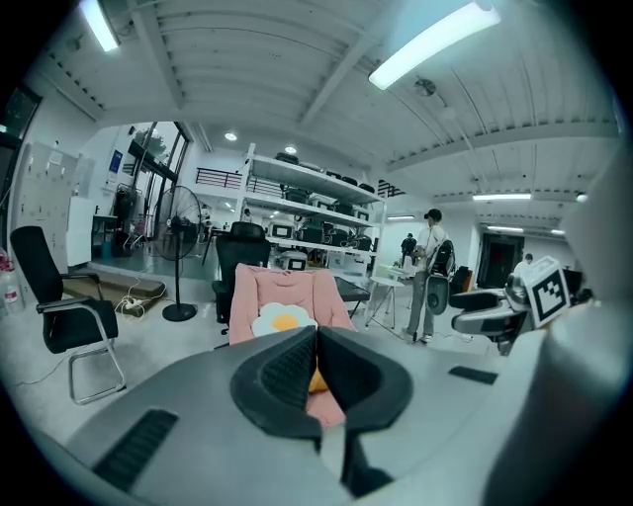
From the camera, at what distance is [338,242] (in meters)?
2.10

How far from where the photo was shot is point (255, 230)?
1373mm

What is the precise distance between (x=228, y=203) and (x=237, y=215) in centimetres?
678.3

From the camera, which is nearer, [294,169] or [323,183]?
[294,169]

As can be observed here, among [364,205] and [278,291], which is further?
[364,205]

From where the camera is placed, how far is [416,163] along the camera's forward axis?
7.057 ft

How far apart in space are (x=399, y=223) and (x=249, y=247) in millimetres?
6334

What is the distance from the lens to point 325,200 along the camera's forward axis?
208.9cm

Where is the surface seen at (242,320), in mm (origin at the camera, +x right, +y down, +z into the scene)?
(-342, 320, 632)

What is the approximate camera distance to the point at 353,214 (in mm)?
2204

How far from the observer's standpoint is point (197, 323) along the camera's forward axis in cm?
134.7

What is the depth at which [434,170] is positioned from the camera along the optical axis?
2402 millimetres

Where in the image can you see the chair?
(297, 289)

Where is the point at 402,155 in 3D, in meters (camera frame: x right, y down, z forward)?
(1.676, -1.890, 2.356)

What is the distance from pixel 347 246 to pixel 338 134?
196.1 cm

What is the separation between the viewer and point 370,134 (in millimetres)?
2042

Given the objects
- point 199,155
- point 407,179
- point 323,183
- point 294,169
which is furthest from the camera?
point 199,155

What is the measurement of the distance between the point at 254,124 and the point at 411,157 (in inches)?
108.43

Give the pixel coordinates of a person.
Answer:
(432, 237)
